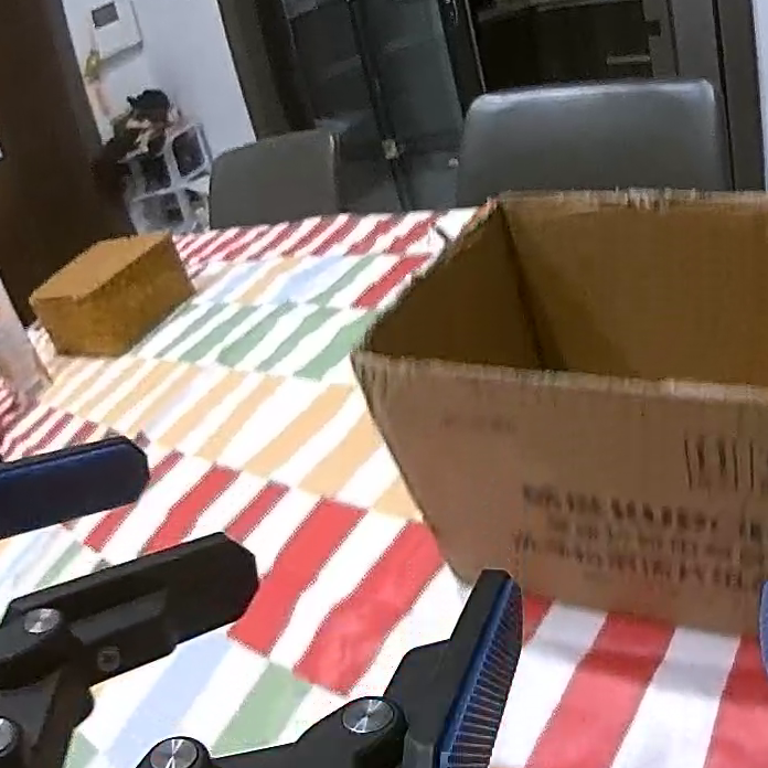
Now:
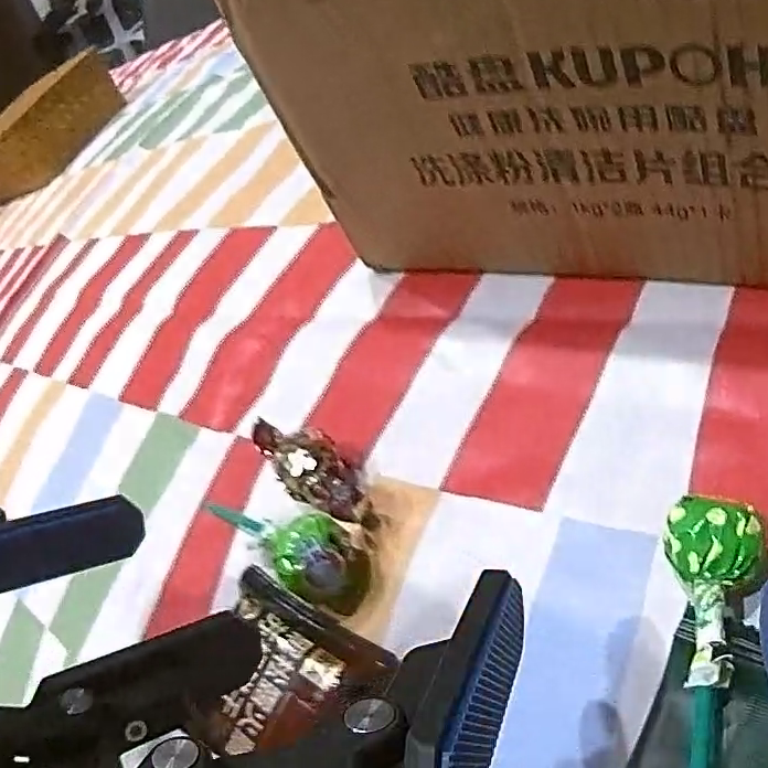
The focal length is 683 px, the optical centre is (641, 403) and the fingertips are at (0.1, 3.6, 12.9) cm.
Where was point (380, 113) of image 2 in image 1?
[490, 502]
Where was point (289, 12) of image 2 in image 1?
[427, 426]
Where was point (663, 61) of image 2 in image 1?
[706, 521]
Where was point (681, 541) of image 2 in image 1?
out of view
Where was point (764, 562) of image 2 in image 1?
out of view
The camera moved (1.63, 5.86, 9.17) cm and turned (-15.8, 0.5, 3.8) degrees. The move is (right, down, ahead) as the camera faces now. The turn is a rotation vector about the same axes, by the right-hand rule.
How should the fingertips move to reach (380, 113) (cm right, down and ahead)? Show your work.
Same point in image 1: (490, 502)
Lens distortion: too large to triangulate
Depth by eye: about 18.8 cm
Right of the camera: about -8.1 cm
Down from the camera: about -9.1 cm
From the fingertips = (right, down, depth) - fingertips = (-8.1, -9.1, 18.8) - (0.1, 3.6, 12.9) = (-8.2, -12.7, 5.9) cm
Between the fingers? no
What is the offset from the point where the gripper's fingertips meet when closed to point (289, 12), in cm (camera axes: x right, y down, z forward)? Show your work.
Same point in image 1: (427, 426)
Lens distortion: too large to triangulate
Depth by eye: about 15.8 cm
Right of the camera: about -10.4 cm
Down from the camera: about -11.6 cm
From the fingertips = (right, down, depth) - fingertips = (-10.4, -11.6, 15.8) - (0.1, 3.6, 12.9) = (-10.5, -15.2, 2.9) cm
Between the fingers? no
